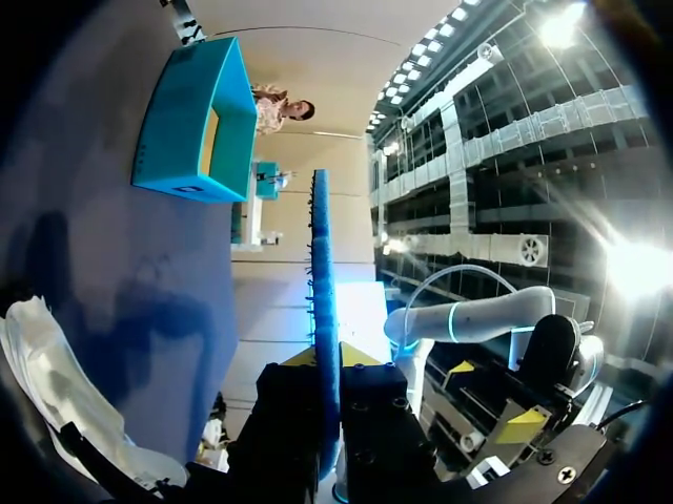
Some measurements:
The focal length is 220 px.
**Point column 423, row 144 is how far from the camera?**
4.72 metres

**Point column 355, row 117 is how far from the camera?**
2.27 metres

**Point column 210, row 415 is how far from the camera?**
1.61 metres

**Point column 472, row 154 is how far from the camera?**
3.35 metres

